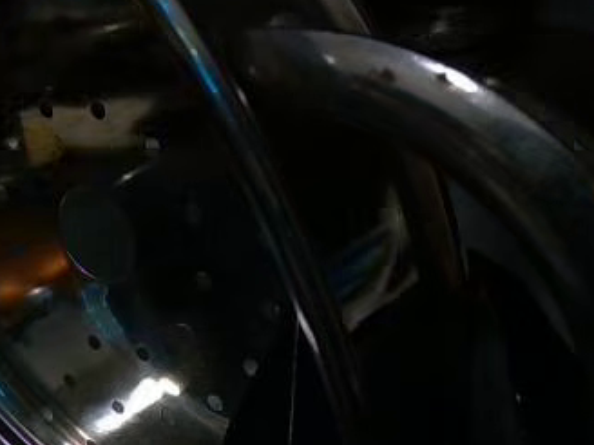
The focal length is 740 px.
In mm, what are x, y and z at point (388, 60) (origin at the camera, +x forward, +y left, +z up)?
(67, -9, 15)

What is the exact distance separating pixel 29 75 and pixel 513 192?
0.118 metres

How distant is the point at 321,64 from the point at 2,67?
0.362 ft

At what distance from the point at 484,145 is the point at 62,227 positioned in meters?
0.127

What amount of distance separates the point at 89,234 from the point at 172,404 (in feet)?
0.141

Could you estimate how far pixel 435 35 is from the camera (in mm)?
572

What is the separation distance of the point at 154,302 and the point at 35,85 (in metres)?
0.053

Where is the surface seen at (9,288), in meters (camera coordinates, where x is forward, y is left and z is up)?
(0.186, 0.071, -0.016)

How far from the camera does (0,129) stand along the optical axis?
16.6cm

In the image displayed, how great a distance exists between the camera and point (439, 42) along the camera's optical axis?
0.568m

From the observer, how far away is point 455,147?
0.215 feet

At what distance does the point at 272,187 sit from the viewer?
0.225 ft

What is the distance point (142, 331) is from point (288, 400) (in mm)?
99

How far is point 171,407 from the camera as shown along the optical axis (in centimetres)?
17.1

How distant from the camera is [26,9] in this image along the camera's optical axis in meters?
0.143

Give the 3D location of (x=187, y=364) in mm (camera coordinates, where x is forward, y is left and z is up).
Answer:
(165, 24, -31)

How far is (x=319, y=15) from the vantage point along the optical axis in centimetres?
7.7

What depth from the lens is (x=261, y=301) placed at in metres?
0.142
